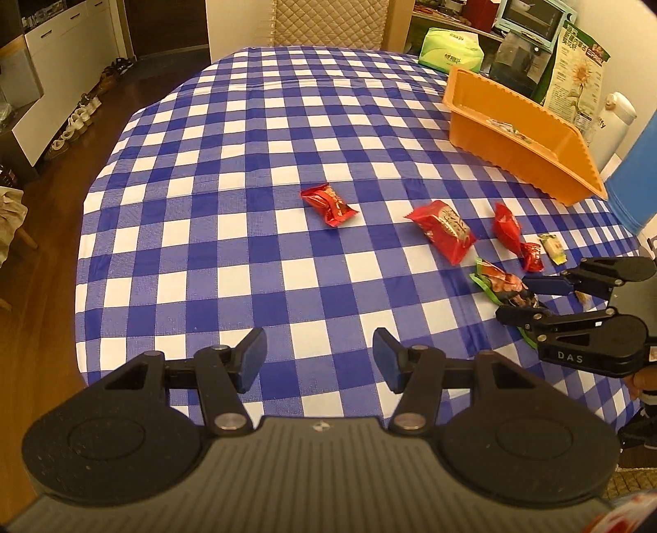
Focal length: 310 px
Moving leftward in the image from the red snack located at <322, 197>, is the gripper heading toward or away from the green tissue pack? Away from
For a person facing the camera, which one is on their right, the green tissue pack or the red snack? The red snack
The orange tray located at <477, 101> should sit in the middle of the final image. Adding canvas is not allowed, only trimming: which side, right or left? Left
